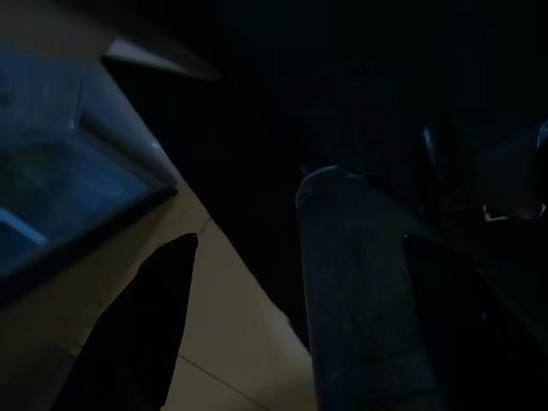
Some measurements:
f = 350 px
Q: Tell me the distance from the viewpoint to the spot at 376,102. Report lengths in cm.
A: Somewhere near 64.5 cm.
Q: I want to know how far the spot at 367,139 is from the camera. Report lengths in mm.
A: Around 667 mm.
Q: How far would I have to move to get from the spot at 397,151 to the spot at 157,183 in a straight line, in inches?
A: 18.0 in
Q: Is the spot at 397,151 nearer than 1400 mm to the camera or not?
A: yes
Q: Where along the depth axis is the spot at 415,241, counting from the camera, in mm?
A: Looks like 104 mm.
